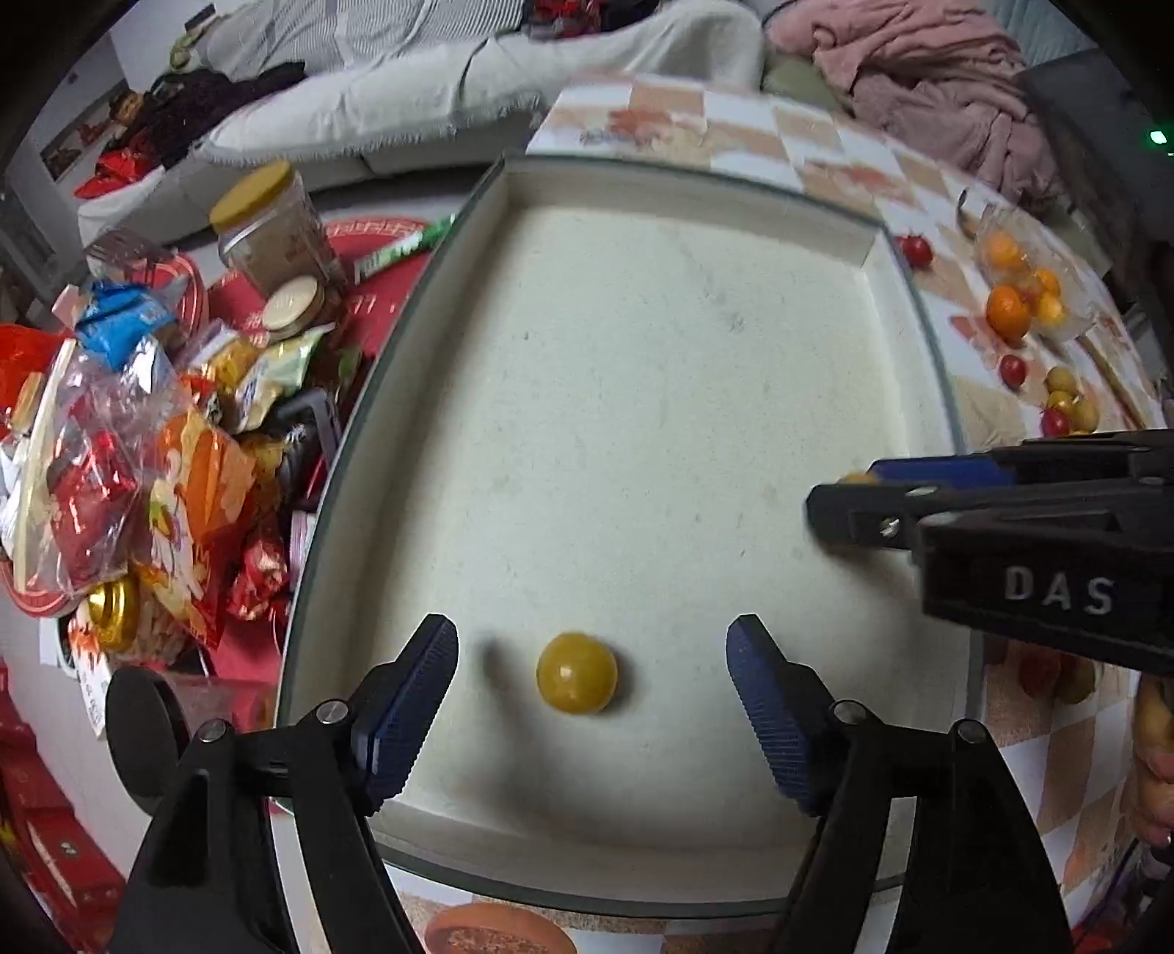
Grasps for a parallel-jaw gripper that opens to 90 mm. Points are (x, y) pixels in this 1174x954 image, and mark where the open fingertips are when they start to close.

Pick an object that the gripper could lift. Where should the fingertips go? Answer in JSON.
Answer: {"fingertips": [[377, 334], [495, 318]]}

